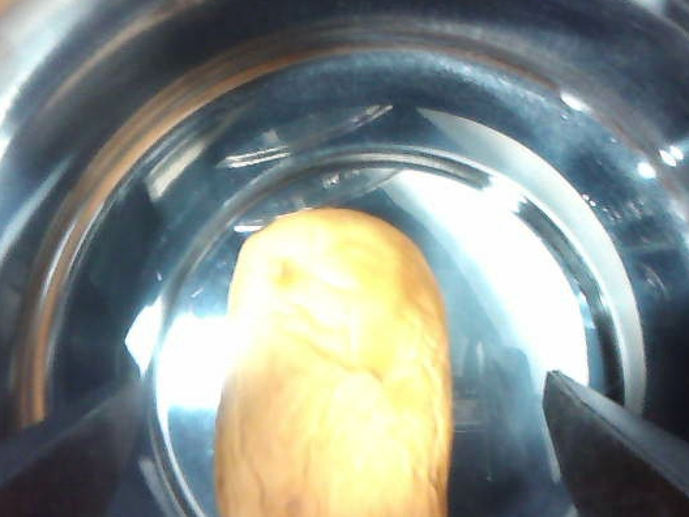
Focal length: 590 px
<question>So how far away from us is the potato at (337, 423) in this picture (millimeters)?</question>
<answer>Roughly 108 mm</answer>
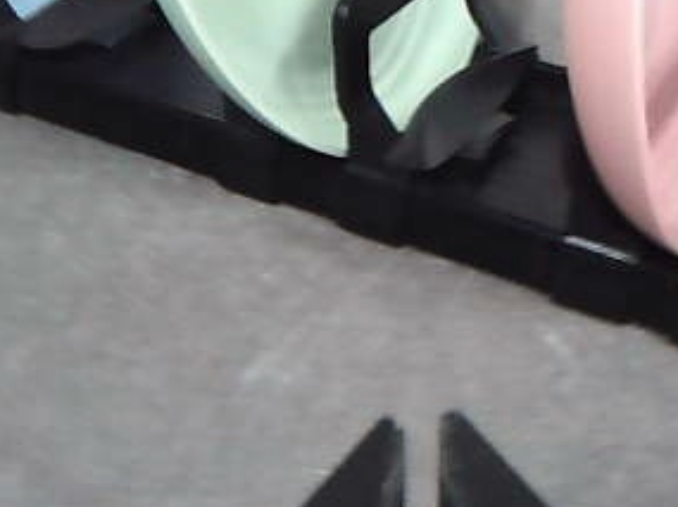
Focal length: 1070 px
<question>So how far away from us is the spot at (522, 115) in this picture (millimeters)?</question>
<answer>Roughly 400 mm</answer>
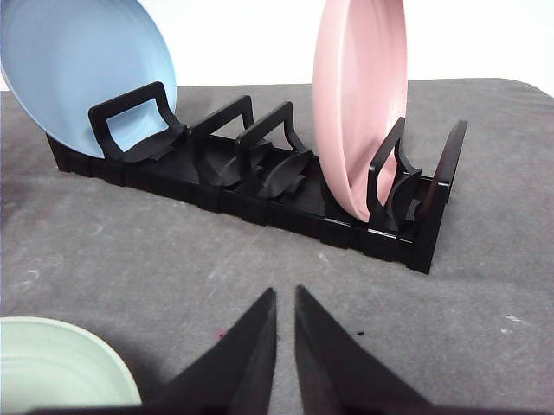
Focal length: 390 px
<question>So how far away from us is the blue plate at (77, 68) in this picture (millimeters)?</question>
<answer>Roughly 411 mm</answer>
